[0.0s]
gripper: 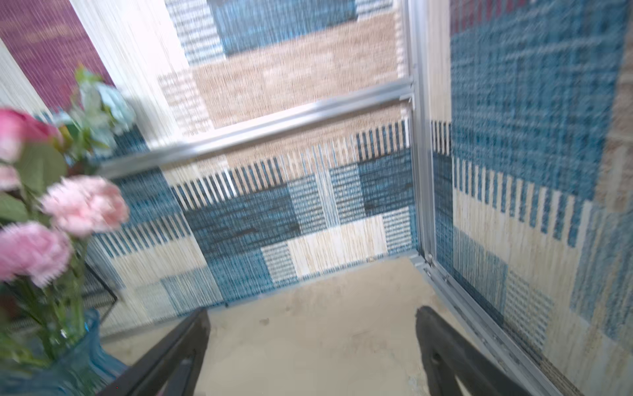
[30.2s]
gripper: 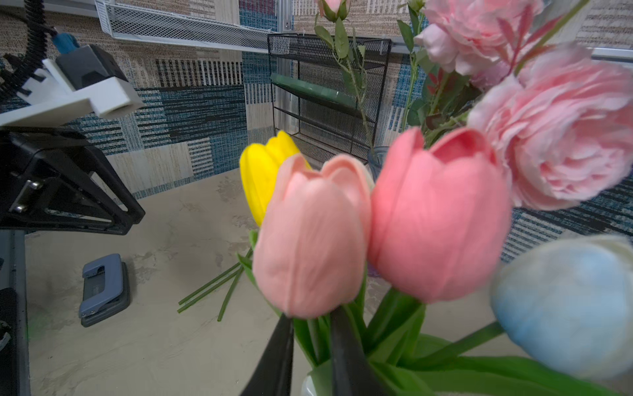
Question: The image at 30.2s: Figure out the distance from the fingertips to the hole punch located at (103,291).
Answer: 0.442 m from the fingertips.

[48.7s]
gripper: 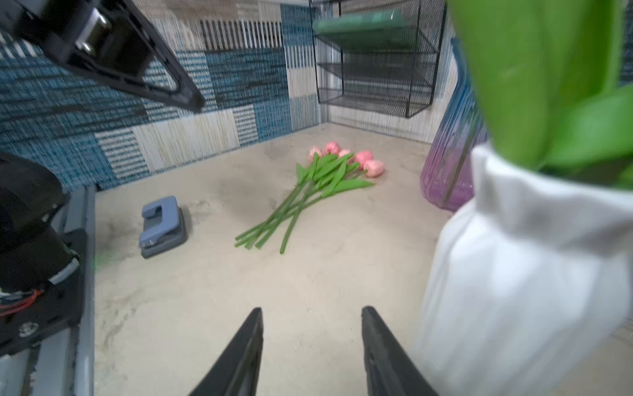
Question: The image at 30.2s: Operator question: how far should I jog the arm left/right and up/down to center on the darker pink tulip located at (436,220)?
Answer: Just 0.029 m to the right and 0.059 m up.

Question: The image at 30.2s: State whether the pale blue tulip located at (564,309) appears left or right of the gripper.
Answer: right

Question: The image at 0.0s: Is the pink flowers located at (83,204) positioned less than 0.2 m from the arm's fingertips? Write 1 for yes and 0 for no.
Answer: 0

